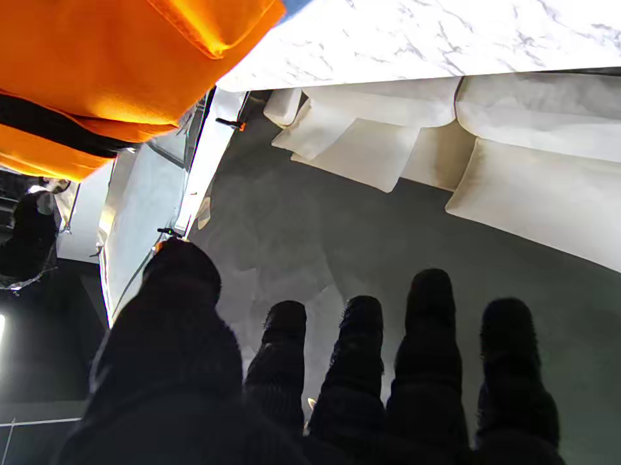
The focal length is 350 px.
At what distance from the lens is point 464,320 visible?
539 mm

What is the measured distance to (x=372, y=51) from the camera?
0.472 metres

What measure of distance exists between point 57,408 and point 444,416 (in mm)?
3569

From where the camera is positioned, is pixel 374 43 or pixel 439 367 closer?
pixel 439 367

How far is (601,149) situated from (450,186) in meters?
0.229

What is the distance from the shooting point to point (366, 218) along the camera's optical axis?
71.8cm

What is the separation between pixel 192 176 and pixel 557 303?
127.2 centimetres

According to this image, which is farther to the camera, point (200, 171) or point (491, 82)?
point (200, 171)

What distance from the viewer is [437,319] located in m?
0.115

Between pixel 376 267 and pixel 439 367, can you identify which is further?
pixel 376 267

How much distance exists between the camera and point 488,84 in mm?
610

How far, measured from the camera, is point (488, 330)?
116mm

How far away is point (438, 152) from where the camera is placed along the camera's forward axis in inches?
26.62

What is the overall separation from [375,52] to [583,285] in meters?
0.431

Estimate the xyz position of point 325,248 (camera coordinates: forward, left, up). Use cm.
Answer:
(75.1, -3.4, -3.6)

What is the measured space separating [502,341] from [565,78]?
0.595 m

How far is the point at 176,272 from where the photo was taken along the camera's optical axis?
0.076 m

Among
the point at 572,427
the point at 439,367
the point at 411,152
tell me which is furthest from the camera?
the point at 411,152

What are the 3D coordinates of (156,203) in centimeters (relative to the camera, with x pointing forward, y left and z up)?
(175.7, 73.3, 13.5)

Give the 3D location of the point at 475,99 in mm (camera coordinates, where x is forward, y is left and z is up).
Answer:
(624, -297, 239)

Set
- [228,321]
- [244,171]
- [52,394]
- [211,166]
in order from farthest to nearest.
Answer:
[52,394] → [211,166] → [244,171] → [228,321]

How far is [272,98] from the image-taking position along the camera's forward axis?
102.8 cm

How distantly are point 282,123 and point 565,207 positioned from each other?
28.39 inches
